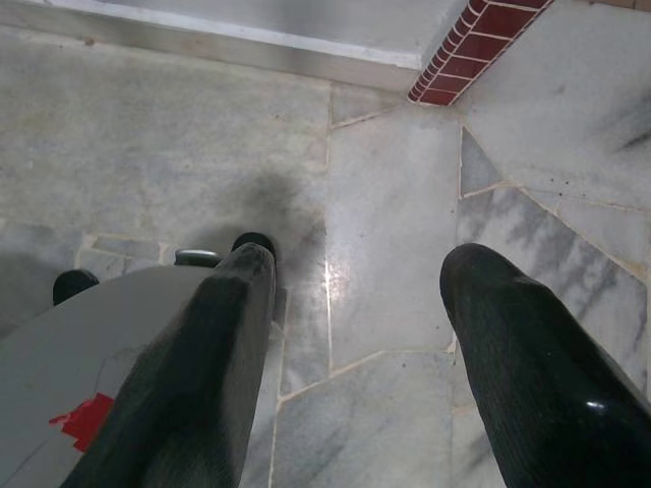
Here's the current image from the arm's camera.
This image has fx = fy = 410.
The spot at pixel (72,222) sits 62.6 centimeters from the camera.
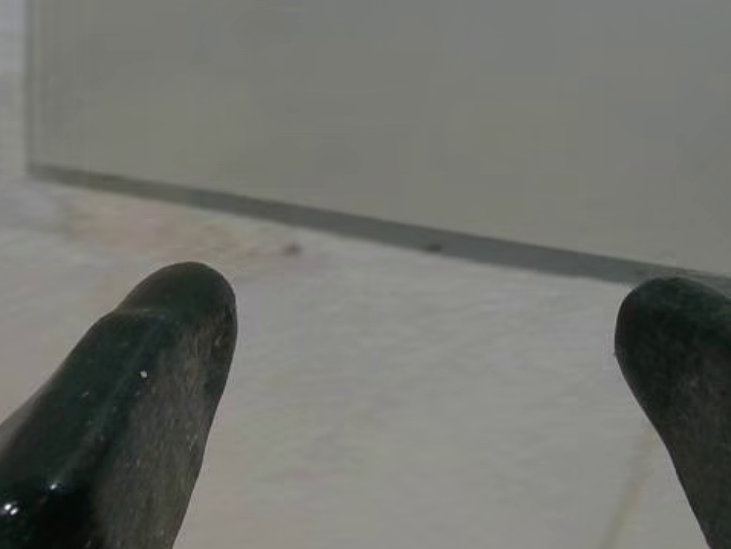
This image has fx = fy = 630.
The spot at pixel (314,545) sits 31.8 centimeters from the camera.
